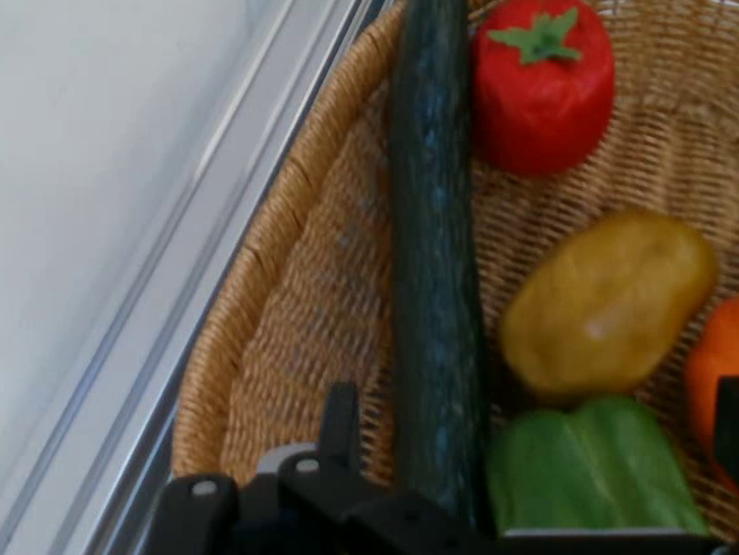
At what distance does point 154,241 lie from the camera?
46.9 cm

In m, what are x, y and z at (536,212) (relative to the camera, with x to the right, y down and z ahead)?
(0.079, -0.031, 0.374)

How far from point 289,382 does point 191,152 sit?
216 mm

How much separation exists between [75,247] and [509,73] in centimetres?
26.9

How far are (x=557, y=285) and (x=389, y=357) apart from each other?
9.4cm

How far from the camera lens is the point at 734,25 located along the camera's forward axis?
36.4 centimetres

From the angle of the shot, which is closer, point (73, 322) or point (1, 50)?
point (1, 50)

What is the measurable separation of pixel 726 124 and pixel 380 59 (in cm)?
16.4

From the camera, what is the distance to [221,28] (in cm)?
54.5

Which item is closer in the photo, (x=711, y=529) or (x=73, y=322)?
(x=711, y=529)

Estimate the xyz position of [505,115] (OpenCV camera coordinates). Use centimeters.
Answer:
(5.6, -6.8, 33.0)

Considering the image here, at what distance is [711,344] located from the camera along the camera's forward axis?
0.28 meters

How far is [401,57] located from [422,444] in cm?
16.1

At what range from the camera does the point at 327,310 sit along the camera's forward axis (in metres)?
0.36

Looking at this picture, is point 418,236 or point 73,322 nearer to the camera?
point 418,236

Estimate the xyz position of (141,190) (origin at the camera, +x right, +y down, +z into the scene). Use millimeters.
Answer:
(-142, -55, 503)

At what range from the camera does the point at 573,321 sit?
287mm

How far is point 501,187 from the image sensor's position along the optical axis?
0.38 metres

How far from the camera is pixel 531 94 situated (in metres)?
0.33

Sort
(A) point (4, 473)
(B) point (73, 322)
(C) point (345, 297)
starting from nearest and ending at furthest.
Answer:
(C) point (345, 297) < (A) point (4, 473) < (B) point (73, 322)

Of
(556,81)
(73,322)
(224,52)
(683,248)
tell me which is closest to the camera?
(683,248)

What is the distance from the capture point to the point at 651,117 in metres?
0.38

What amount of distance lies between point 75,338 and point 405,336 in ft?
0.81
